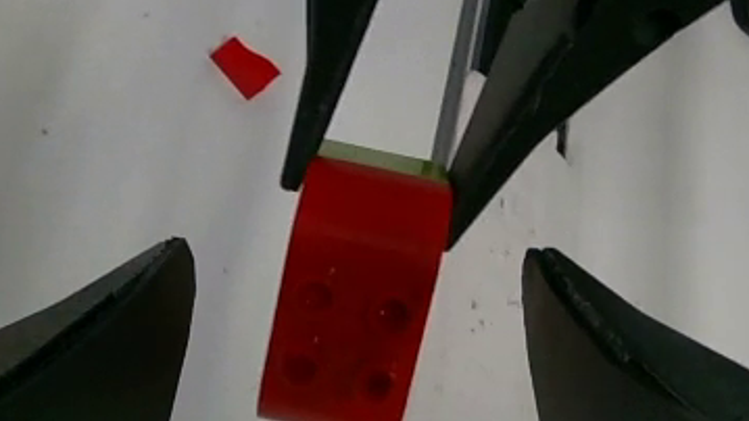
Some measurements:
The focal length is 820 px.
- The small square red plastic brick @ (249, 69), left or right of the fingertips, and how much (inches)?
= 2.8 to the left
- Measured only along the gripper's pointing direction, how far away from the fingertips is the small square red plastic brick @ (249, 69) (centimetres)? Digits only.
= 23.2
